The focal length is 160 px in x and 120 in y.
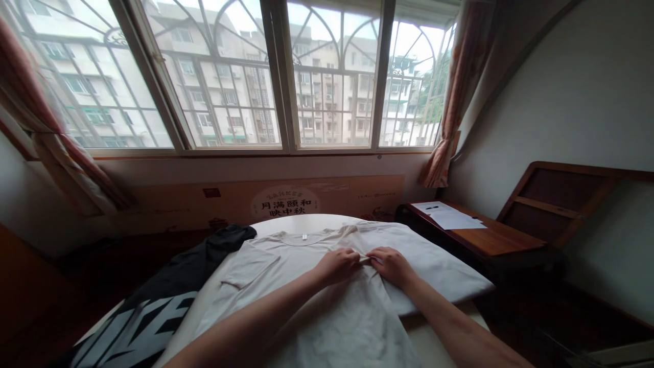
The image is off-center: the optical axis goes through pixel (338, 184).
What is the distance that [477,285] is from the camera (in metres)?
0.38

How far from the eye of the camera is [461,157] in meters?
1.48

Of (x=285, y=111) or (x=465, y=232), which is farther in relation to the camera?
(x=285, y=111)

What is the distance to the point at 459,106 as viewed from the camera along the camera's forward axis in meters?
1.34

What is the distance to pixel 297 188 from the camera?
4.676 ft

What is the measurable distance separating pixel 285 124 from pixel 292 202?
2.841 feet

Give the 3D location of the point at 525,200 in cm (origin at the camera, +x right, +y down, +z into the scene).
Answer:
(132.0, 14.8, 115.1)

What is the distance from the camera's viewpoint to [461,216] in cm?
122.2

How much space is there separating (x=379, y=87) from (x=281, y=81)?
28.80 inches

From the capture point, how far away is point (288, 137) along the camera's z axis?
1.25 metres

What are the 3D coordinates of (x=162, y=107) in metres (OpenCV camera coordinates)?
(-1.090, -0.636, 1.006)

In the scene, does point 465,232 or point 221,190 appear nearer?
point 465,232

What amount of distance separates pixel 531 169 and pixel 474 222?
22.86 inches

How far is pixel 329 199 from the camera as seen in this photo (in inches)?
61.14

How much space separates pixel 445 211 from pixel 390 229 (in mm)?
983

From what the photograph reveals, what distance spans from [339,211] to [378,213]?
44.7 centimetres

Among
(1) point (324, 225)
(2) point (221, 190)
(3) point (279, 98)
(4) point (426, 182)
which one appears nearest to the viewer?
(1) point (324, 225)

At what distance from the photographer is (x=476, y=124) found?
1347 mm

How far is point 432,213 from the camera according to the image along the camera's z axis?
1.30m

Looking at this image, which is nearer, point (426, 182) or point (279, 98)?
point (279, 98)

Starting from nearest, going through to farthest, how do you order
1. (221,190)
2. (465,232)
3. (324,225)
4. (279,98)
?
(324,225) → (465,232) → (279,98) → (221,190)

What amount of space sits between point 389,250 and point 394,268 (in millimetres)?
64

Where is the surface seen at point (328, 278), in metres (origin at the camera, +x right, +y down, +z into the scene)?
(-0.024, 0.281, 0.367)
